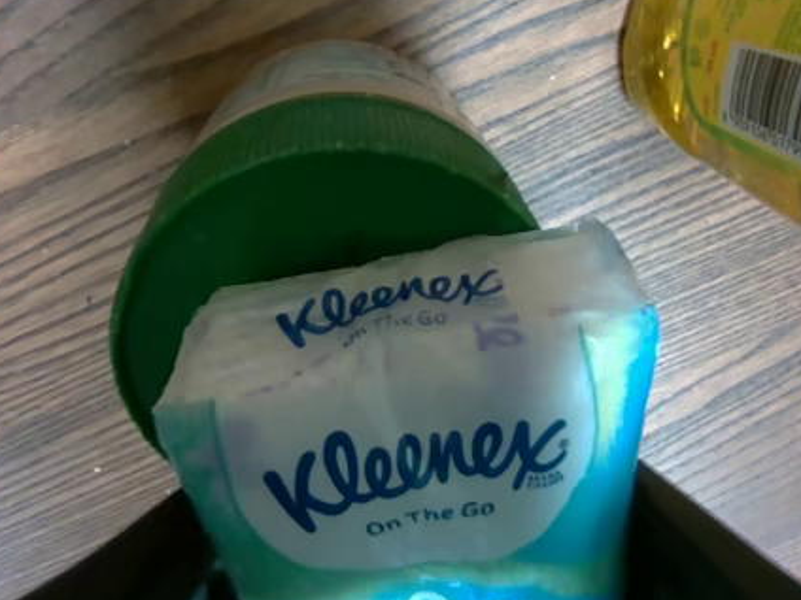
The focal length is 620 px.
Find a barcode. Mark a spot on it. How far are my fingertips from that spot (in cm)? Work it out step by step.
Where the fingertips would meet: at (422, 486), depth: about 9.5 cm
Barcode: at (786, 95), depth: about 10.3 cm
Forward = object depth - fingertip depth = 10.3 - 9.5 = 0.8 cm
Right of the fingertips: about 6.1 cm
Down from the fingertips: about -6.3 cm
Total distance = sqrt(forward^2 + right^2 + down^2) = sqrt(0.8^2 + 6.1^2 + (-6.3)^2) = 8.8 cm
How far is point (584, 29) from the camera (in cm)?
15.3
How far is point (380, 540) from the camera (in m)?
0.070
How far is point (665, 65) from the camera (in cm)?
13.9
